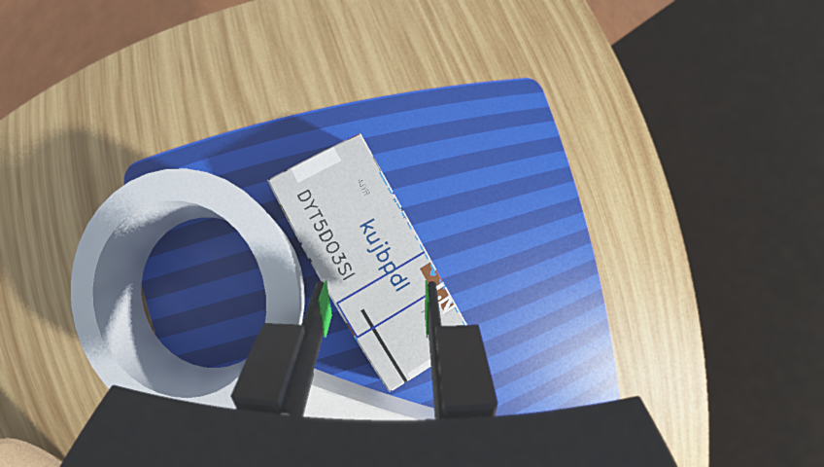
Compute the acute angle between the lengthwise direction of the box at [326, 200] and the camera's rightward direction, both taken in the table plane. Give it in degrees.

60°

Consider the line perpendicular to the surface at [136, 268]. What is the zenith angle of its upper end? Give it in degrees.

90°

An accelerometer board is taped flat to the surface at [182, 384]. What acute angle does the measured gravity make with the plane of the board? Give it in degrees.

0°

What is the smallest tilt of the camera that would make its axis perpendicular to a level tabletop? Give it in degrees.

15°

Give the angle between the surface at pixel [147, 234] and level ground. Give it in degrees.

90°

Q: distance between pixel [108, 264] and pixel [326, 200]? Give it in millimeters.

103 mm

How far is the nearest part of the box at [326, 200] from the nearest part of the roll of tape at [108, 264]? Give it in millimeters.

4 mm

